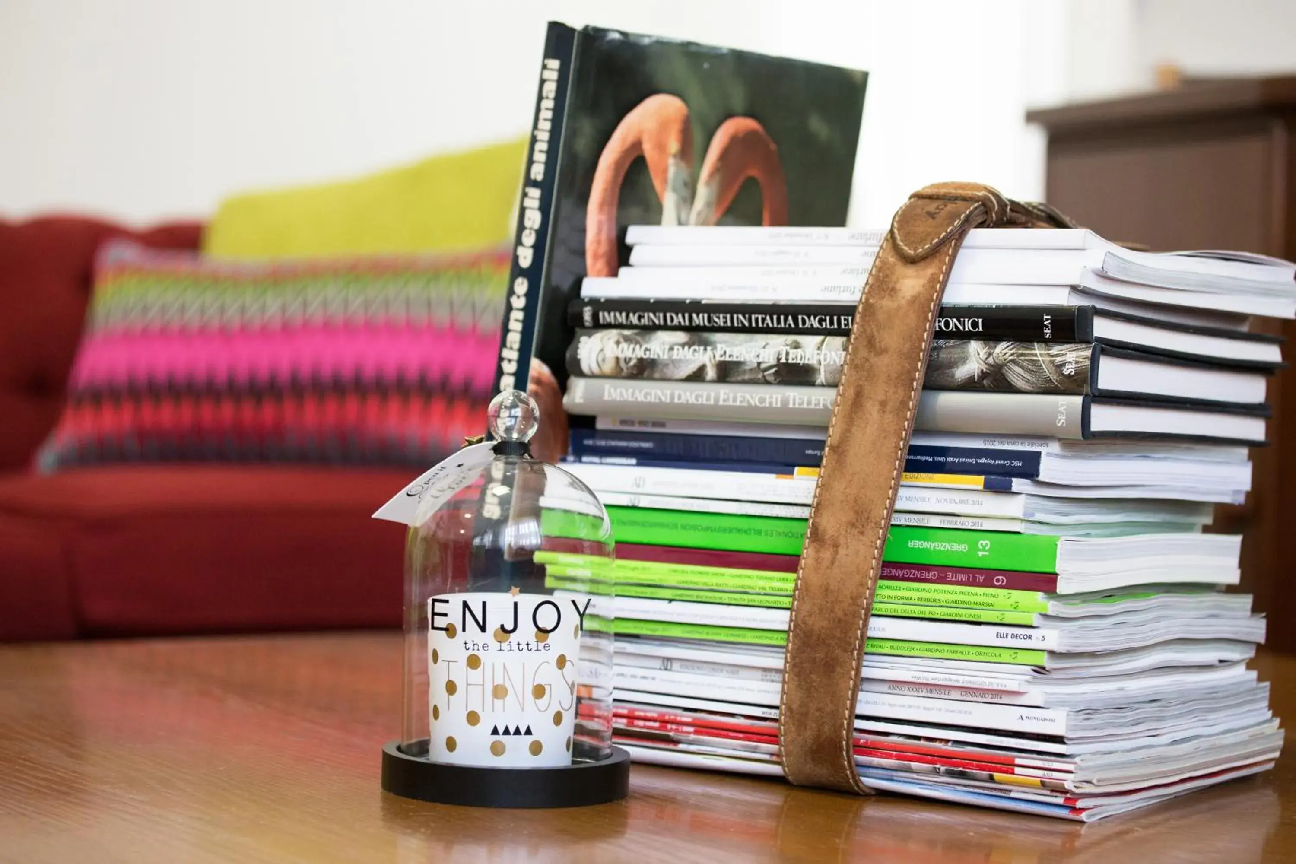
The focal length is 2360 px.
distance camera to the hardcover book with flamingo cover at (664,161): 4.3 ft
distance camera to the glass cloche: 3.5 ft
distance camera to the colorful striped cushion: 8.9 ft
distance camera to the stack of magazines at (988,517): 3.6 ft
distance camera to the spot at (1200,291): 3.8 ft
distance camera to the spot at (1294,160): 7.7 ft
